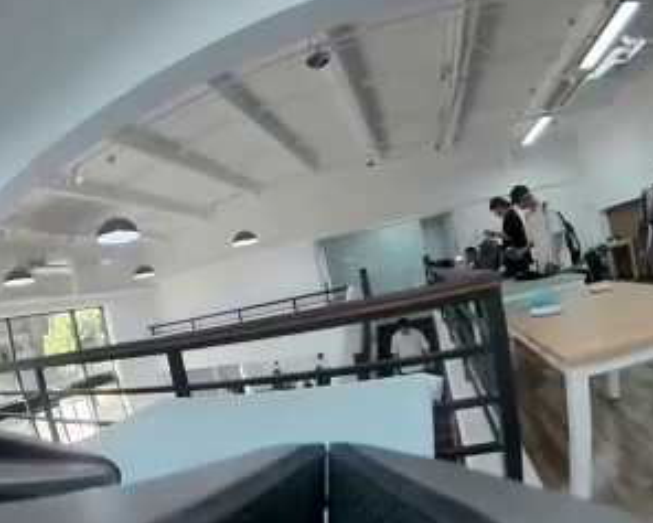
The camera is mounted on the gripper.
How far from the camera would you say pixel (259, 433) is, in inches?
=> 26.1 inches
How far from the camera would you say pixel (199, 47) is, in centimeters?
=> 141.2 centimeters
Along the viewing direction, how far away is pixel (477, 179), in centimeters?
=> 494.6 centimeters
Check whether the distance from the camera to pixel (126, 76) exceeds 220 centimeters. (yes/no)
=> No
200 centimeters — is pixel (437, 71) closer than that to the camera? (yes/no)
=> No
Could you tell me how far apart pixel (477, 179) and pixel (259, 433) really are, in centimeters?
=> 524.4 centimeters
